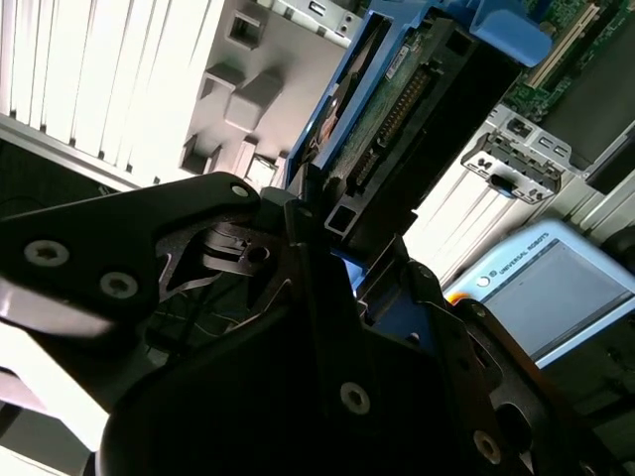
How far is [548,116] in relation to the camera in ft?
1.43

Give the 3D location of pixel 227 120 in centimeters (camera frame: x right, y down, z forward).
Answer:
(-7.7, -10.1, 34.2)

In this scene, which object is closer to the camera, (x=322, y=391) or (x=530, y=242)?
(x=322, y=391)

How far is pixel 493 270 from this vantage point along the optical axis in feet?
1.76

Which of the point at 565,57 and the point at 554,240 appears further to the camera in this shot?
the point at 554,240

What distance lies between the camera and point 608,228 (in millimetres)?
529

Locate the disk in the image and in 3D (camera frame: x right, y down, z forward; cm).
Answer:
[397,109], at (2.6, -4.0, 12.4)

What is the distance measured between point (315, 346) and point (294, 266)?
0.03m

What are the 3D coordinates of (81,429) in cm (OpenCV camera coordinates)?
(-4.1, 3.4, 6.8)

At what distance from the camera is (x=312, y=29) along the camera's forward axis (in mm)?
425

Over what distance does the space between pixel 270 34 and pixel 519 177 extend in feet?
0.97

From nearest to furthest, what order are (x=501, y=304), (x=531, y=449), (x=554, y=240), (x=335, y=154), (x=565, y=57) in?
(x=531, y=449) < (x=335, y=154) < (x=565, y=57) < (x=554, y=240) < (x=501, y=304)

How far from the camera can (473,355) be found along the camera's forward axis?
94 millimetres

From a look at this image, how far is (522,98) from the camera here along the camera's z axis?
17.02 inches

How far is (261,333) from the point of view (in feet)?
0.26

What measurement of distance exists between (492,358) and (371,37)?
0.15 meters

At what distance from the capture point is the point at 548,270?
536 millimetres
